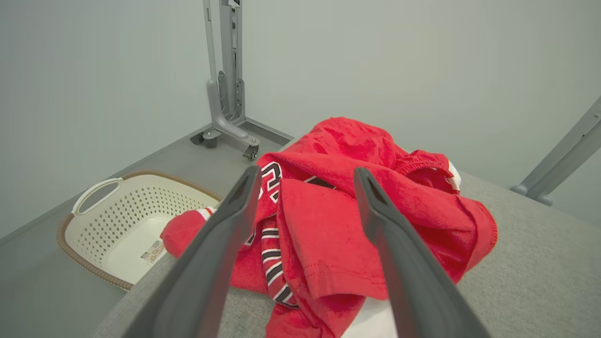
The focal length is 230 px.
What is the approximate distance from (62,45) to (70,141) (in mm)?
206

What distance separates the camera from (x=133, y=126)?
0.624 metres

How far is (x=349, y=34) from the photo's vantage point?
634 mm

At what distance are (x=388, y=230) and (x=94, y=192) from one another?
25.85 inches

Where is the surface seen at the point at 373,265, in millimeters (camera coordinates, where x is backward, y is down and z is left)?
(-167, 78, -55)

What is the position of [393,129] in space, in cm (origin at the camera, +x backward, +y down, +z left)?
(-69.8, -9.6, -28.7)

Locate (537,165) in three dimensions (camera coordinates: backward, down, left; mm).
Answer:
(-554, 13, -608)

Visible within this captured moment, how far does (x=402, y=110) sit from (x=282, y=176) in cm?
55.6

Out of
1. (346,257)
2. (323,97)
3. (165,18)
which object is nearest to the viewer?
(346,257)

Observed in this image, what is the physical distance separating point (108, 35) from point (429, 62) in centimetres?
76.3

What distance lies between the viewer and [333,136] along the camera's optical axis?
335 millimetres

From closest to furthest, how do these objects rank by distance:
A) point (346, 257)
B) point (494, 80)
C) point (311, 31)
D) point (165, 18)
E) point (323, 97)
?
point (346, 257)
point (494, 80)
point (165, 18)
point (311, 31)
point (323, 97)

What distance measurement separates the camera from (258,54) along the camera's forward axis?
81.4 centimetres

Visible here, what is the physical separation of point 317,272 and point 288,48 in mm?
751

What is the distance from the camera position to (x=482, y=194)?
33.7 centimetres

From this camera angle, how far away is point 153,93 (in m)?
0.640

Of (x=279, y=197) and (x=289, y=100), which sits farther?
(x=289, y=100)

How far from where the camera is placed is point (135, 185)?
22.32 inches

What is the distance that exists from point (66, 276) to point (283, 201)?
0.604 meters

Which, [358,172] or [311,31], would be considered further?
[311,31]

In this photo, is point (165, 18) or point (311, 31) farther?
point (311, 31)

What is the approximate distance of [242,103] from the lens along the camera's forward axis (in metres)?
0.963

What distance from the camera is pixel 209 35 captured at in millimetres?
724
